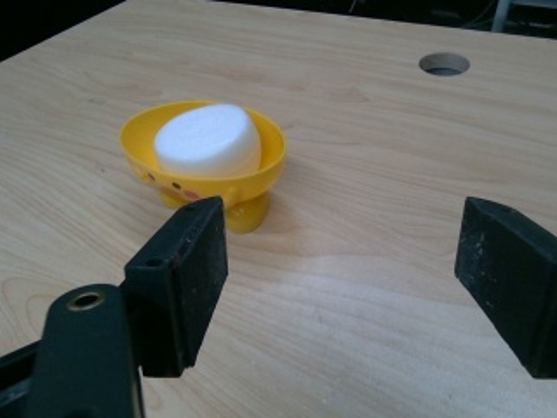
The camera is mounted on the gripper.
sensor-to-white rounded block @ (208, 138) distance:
9.2 in
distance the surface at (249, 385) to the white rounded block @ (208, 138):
5.6 in
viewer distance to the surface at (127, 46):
20.6 in
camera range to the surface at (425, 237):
9.2 in
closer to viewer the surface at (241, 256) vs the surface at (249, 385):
the surface at (249, 385)
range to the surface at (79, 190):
12.8 in
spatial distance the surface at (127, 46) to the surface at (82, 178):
10.7 in
